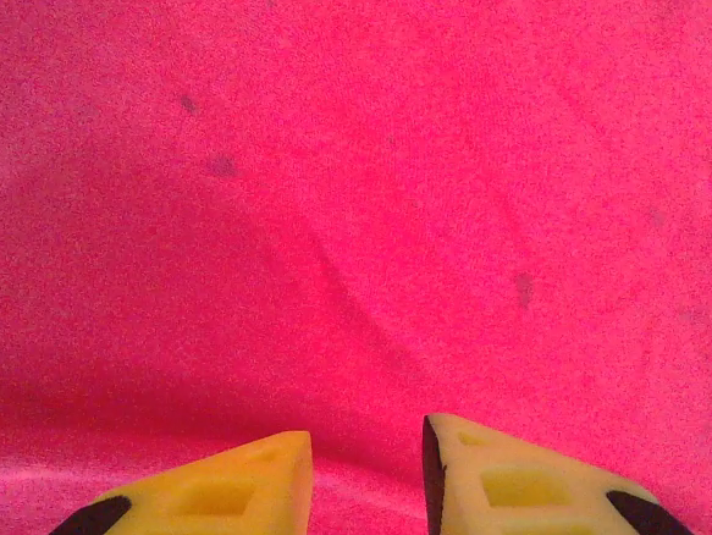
**If I drew a straight line from point (437, 327) to point (297, 512), how long would it be (centimeters)? Roughly is fine.**
Approximately 10 cm.

**is point (15, 182) closer than 8 cm to the camera**
Nope.

**What's the camera depth reading for point (437, 327) (centimeters)? Roughly is fine.**
Approximately 17 cm.

**how far is it point (452, 226) to point (15, 182)
I need it in centimeters. Roughly is fine.**
Approximately 12 cm.

